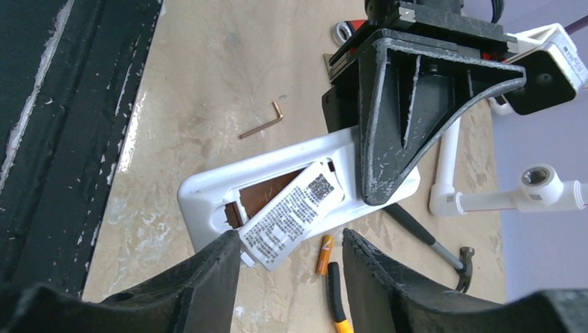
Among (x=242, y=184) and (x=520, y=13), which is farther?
(x=520, y=13)

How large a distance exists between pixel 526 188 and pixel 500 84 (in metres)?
0.258

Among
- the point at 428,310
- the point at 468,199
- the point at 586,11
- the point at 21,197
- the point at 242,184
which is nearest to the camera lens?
the point at 428,310

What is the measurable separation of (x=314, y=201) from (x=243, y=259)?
0.044 m

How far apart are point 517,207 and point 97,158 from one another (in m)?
0.456

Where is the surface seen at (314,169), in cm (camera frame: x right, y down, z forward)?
(1.0, 0.2, 16.7)

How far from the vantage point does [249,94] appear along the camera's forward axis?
0.347 meters

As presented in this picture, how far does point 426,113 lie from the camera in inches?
7.31

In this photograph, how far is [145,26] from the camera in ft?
0.964

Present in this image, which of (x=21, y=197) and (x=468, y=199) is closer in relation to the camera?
(x=21, y=197)

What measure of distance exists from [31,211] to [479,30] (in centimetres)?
29.7

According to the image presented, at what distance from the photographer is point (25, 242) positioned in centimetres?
21.3

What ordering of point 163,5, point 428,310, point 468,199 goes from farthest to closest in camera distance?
point 468,199
point 163,5
point 428,310

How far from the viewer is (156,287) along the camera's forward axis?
0.079 m

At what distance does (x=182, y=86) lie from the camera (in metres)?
0.303

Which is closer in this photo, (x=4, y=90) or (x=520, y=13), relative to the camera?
(x=4, y=90)

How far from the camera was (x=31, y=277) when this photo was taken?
21.1 centimetres

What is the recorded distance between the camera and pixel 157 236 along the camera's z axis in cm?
26.3

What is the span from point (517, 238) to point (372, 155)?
66.8cm

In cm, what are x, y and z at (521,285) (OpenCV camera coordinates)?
(44.4, 23.2, 63.9)

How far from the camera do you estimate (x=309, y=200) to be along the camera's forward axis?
0.537ft

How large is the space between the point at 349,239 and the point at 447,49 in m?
0.120

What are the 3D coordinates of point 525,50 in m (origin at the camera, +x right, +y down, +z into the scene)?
(0.146, -0.073, 0.211)
